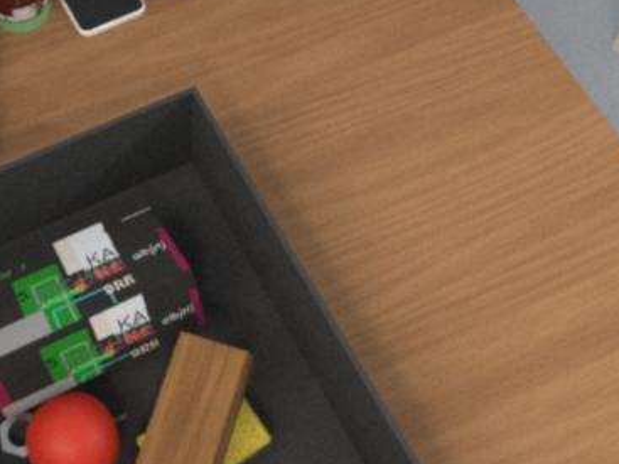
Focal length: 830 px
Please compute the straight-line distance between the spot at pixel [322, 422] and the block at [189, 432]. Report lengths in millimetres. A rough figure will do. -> 133 millimeters
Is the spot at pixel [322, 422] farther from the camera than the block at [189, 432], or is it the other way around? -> the spot at pixel [322, 422]
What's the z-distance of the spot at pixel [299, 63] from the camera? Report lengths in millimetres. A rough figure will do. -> 830 millimeters
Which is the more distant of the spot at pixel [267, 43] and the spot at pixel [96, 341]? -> the spot at pixel [267, 43]
